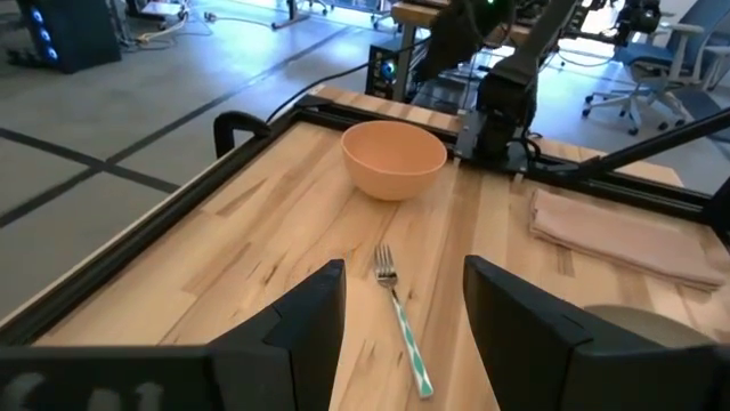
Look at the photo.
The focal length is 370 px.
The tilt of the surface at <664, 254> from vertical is 88 deg.
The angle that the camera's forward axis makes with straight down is 52 deg.
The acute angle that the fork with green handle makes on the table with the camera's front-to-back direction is 16 deg.
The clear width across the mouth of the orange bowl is 5.4 inches.
